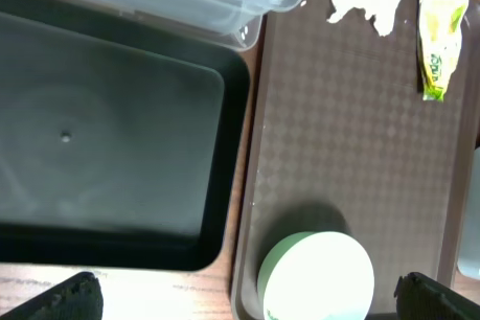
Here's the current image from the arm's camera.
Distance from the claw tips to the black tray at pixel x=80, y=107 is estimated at 24.0cm.
